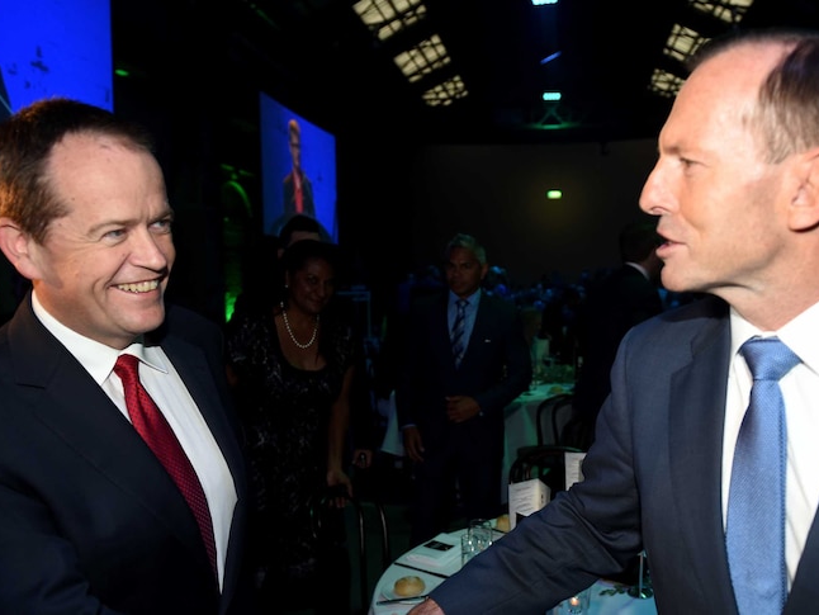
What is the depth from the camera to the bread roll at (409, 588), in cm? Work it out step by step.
Edges: (393, 587), (425, 587)
Real size parallel to the image plane ≈ 9.4 cm
Size in the image = 425 − 393 = 32 px
Focal length ≈ 650 px
Distance from the camera = focal length × real size / size in the image = 650 × 9.4 / 32 = 190.9 cm
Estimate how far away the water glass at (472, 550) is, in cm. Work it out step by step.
Edges: (467, 530), (467, 562)
Real size parallel to the image plane ≈ 10.1 cm
Size in the image = 562 − 530 = 32 px
Distance from the camera = focal length × real size / size in the image = 650 × 10.1 / 32 = 205.2 cm
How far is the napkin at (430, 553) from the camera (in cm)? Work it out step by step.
Edges: (398, 558), (461, 551)
Real size parallel to the image plane ≈ 21.5 cm
Size in the image = √((461 − 398)² + (558 − 551)²) = 63 px
Distance from the camera = focal length × real size / size in the image = 650 × 21.5 / 63 = 221.8 cm
